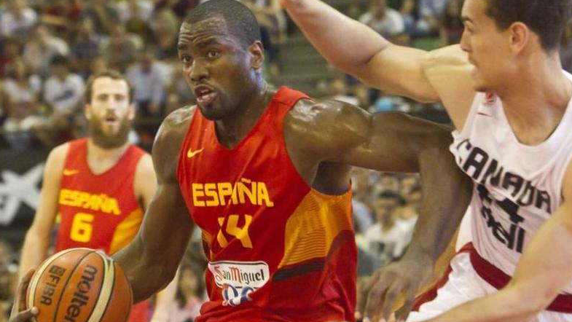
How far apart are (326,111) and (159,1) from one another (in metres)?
11.8

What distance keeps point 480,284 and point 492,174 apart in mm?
557

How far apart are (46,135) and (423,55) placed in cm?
910

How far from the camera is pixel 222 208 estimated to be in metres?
4.31

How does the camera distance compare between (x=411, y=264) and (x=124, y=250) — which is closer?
(x=411, y=264)

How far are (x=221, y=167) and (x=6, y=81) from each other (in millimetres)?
10490

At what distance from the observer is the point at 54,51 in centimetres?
1466

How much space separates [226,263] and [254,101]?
2.22ft

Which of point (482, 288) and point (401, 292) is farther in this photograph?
point (482, 288)

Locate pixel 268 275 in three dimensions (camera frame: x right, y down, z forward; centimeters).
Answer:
(-7, 46, 425)

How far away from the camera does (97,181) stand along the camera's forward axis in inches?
260

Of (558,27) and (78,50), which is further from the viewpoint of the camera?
(78,50)

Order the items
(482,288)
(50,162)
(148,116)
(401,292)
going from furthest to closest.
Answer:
(148,116) → (50,162) → (482,288) → (401,292)

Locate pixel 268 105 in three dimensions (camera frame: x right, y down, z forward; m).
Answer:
(-0.07, -0.23, 4.31)

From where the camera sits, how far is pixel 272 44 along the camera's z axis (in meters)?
14.3

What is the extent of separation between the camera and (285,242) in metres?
4.24

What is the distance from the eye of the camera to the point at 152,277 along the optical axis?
4.70 m

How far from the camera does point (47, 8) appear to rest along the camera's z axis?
624 inches

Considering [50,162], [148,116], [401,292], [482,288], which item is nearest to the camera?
[401,292]

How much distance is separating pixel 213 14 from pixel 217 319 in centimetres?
126

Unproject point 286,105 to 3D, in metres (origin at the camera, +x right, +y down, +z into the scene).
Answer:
(0.00, -0.23, 4.28)

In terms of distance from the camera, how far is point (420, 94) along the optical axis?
14.0 ft

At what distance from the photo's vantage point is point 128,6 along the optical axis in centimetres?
1543
